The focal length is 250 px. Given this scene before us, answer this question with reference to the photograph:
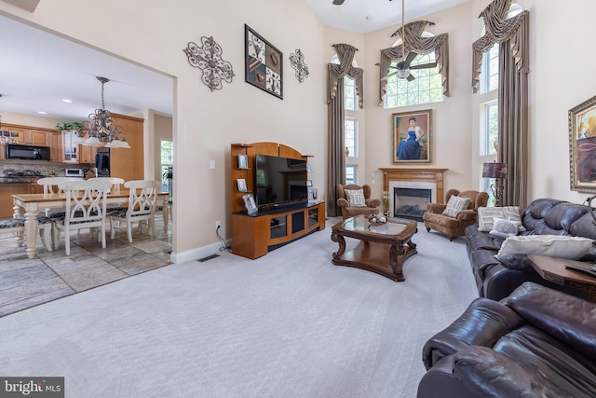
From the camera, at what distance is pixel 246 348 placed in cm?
166

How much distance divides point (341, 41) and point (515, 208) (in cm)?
569

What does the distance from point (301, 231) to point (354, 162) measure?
3347 millimetres

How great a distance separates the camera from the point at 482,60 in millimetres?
5375

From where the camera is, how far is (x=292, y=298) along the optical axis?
234 cm

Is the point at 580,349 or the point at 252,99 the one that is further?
the point at 252,99

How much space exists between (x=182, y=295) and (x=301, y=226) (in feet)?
7.94

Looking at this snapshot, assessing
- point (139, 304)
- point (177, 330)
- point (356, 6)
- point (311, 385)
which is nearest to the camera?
point (311, 385)

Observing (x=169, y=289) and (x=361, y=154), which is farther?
(x=361, y=154)

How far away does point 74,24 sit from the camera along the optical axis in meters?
2.26

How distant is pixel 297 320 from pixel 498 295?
1.50 meters

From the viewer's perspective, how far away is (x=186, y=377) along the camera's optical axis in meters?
1.42

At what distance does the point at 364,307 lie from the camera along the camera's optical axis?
2.19m

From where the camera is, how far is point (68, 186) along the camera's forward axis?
3.36 metres

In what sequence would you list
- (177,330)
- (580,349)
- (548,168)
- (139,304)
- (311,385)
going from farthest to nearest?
1. (548,168)
2. (139,304)
3. (177,330)
4. (311,385)
5. (580,349)

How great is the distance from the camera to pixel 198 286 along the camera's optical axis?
257 centimetres

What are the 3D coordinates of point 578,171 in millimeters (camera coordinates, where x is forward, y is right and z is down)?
(2818, 3111, -299)

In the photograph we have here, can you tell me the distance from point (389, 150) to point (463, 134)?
5.35 ft

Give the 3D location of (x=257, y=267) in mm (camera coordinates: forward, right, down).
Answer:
(3127, -498, 847)

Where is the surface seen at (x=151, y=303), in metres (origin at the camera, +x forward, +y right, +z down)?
(2.22, -1.28, 0.91)

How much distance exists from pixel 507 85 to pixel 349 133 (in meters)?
3.44

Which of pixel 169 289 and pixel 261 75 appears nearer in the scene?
pixel 169 289

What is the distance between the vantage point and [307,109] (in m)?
6.02
